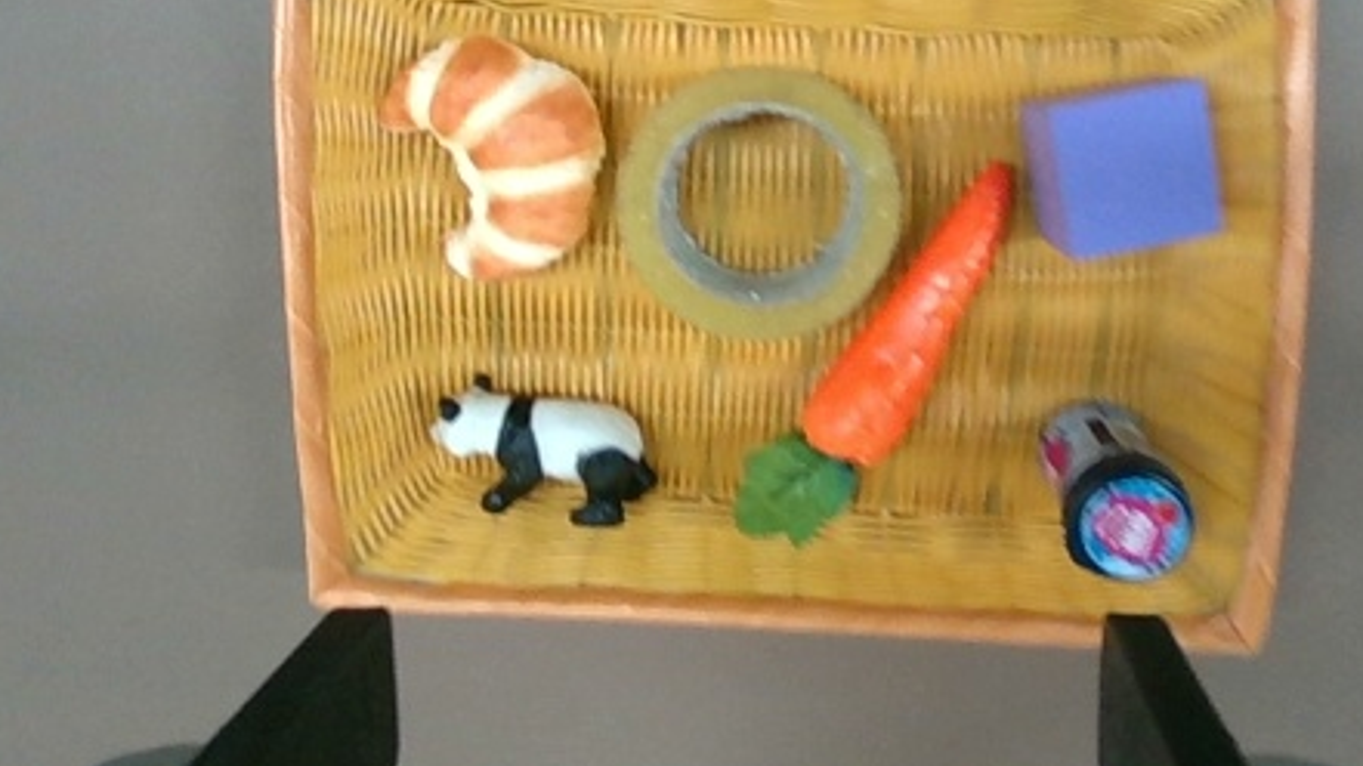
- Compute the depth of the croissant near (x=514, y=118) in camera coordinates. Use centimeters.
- It's 46.7 cm away.
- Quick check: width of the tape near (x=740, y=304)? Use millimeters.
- The tape near (x=740, y=304): about 111 mm.
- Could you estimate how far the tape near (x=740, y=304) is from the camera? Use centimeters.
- It's about 48.1 cm away.
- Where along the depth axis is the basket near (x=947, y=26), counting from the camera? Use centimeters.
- Around 50.5 cm.
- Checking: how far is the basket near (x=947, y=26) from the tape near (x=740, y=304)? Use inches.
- About 5.7 in.
